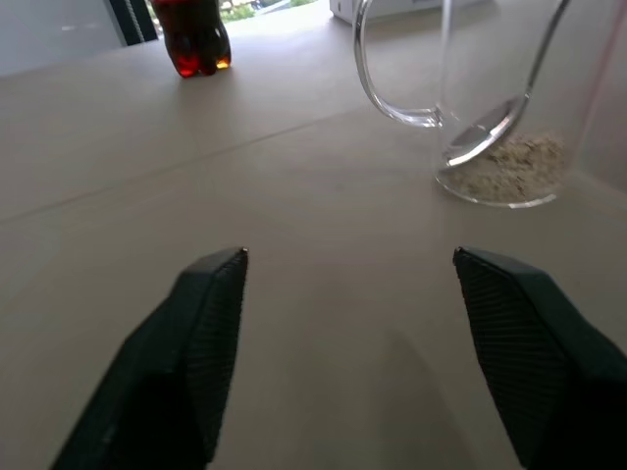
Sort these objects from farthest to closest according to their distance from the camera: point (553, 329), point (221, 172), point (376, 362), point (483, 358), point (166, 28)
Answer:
point (166, 28) → point (221, 172) → point (376, 362) → point (483, 358) → point (553, 329)

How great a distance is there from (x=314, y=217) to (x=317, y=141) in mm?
76

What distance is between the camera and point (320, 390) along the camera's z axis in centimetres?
10.5

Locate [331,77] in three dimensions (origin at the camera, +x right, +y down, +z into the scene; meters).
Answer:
(0.015, -0.133, 0.327)

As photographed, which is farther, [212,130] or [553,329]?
[212,130]

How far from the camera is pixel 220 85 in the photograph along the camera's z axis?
345 millimetres

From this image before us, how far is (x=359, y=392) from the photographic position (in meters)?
0.104

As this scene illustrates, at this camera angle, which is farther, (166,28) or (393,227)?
(166,28)

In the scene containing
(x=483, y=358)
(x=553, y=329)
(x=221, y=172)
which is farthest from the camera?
(x=221, y=172)

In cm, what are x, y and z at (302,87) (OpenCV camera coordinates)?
(-0.9, -11.9, 31.4)

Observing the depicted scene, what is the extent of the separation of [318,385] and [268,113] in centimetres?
21.9

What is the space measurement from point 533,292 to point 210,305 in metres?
0.058

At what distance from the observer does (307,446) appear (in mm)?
93

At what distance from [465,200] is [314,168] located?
80mm

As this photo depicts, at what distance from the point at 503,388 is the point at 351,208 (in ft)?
0.380

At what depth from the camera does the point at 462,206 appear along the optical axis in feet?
0.567

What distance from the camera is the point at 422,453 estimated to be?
8.6cm

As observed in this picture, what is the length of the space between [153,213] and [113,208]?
0.027 metres

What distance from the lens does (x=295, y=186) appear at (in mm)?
199

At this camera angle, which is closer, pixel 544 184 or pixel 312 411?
pixel 312 411

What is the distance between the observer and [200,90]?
1.119 ft

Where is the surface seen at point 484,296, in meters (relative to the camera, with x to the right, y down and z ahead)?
(0.037, 0.013, 0.085)

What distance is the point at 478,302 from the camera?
88 millimetres
